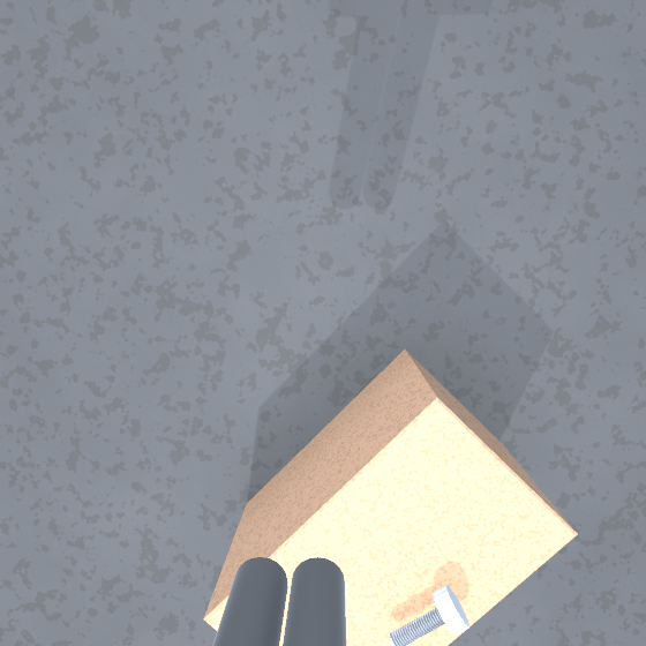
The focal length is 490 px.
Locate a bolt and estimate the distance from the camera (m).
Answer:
(434, 618), 0.143 m

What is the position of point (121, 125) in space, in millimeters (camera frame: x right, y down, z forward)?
(-84, -83, 205)

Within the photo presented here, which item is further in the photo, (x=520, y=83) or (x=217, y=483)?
(x=217, y=483)

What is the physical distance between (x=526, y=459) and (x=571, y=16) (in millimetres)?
184

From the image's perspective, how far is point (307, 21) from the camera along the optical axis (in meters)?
0.197

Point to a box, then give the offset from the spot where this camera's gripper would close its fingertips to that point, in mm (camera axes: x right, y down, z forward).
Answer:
(402, 511), offset (30, 3, 46)

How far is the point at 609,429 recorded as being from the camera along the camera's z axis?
0.709 feet

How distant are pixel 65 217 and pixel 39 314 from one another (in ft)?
0.146

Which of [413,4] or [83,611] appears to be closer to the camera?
[413,4]

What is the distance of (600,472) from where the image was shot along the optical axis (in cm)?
21.9

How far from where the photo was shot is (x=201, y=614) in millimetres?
236

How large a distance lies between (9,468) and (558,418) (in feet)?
0.826

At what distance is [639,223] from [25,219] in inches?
10.22

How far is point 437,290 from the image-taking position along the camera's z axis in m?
0.210

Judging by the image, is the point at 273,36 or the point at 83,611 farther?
the point at 83,611

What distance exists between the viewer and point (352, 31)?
0.645ft

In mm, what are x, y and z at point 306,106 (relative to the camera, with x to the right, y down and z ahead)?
(-7, -89, 201)

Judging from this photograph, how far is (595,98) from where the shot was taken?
0.197 meters

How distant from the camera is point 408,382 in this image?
0.173 m
